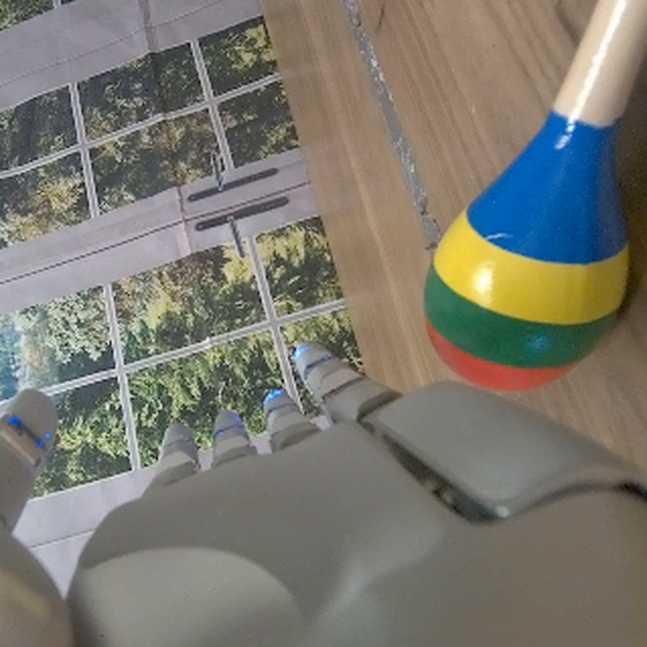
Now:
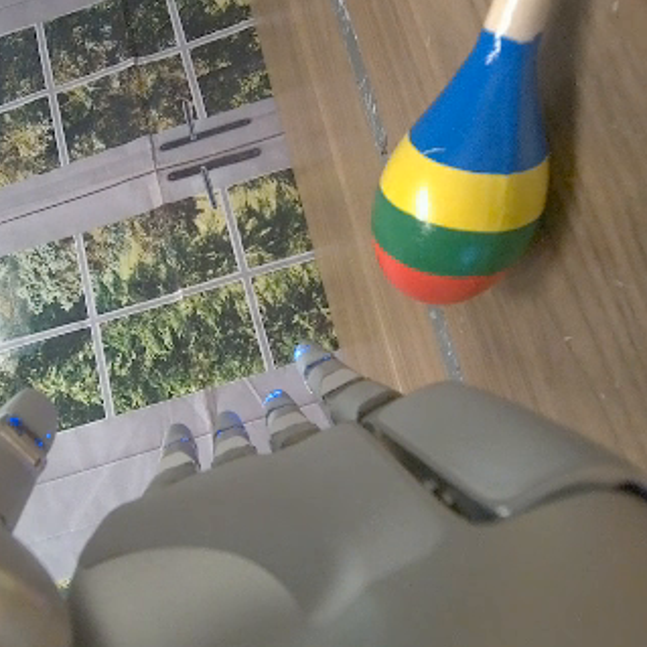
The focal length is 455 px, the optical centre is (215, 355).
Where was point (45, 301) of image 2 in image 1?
[73, 350]
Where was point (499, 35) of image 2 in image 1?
[573, 119]
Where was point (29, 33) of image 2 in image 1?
[63, 92]
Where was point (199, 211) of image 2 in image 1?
[227, 260]
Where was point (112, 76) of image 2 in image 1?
[142, 130]
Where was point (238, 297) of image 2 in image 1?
[266, 346]
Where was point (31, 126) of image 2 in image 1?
[63, 180]
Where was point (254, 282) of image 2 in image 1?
[283, 331]
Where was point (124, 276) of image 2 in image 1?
[152, 325]
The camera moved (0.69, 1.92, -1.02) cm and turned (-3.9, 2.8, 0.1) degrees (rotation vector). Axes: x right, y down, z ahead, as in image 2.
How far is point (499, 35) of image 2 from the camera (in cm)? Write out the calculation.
Same point in image 1: (573, 119)
Lens distortion: small, but non-square pixels can throw off triangulation
Estimated depth ≈ 13.2 cm
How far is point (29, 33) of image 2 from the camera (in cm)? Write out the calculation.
Same point in image 1: (63, 92)
Lens distortion: small, but non-square pixels can throw off triangulation
Estimated depth ≈ 67.8 cm
